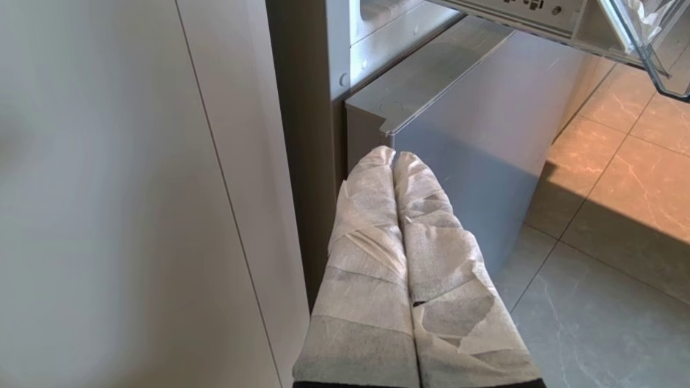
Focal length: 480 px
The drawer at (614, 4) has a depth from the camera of 0.301 m.
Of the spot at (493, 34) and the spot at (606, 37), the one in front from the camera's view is the spot at (606, 37).
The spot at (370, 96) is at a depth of 0.402 m.
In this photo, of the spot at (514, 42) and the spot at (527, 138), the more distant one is the spot at (527, 138).
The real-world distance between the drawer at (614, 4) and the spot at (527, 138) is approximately 0.473 m.
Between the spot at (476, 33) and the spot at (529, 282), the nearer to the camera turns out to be the spot at (476, 33).
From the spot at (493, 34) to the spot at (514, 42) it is 0.034 m.
